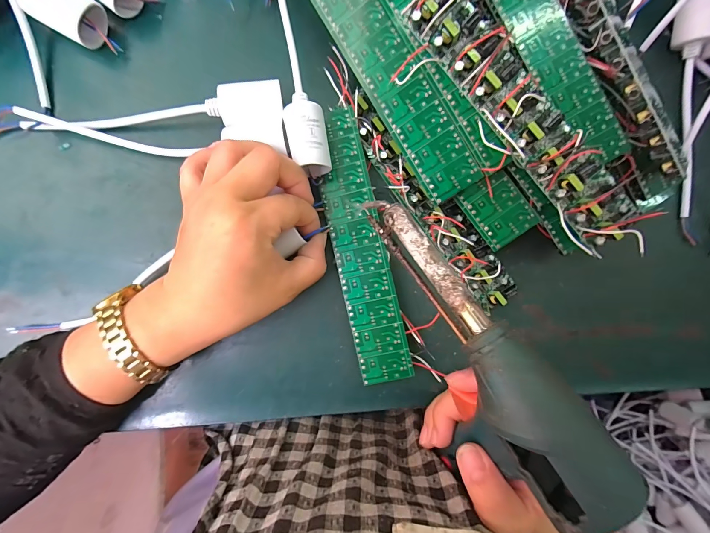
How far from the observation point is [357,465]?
0.694 feet

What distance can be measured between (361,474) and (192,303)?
0.15 m

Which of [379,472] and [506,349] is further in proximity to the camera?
[379,472]

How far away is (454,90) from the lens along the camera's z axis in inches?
8.35

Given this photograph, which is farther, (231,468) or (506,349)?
(231,468)

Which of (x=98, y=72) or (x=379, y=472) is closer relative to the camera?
(x=379, y=472)

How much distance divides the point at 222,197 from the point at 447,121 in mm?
154

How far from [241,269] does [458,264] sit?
158 mm

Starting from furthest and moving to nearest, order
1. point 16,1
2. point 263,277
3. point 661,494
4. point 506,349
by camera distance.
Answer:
point 661,494 > point 16,1 > point 263,277 > point 506,349

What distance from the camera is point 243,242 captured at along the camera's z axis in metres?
0.17

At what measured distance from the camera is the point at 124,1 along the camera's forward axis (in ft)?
0.74

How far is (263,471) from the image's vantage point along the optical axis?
8.15 inches

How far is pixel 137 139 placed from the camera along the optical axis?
9.16 inches

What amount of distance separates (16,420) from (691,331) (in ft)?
1.57

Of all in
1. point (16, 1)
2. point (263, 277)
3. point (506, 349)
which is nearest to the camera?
point (506, 349)

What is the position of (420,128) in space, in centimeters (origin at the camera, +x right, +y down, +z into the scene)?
(4.5, -9.5, 22.1)

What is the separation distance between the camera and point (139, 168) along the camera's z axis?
0.780 ft

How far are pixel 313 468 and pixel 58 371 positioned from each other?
159 mm

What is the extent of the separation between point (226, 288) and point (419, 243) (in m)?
0.11

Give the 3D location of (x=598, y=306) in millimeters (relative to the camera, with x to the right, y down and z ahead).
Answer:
(205, 34, 270)

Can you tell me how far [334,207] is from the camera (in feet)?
0.78

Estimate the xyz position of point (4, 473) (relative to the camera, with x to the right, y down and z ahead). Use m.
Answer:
(-0.193, 0.114, 0.177)

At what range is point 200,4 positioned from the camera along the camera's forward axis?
0.25 meters
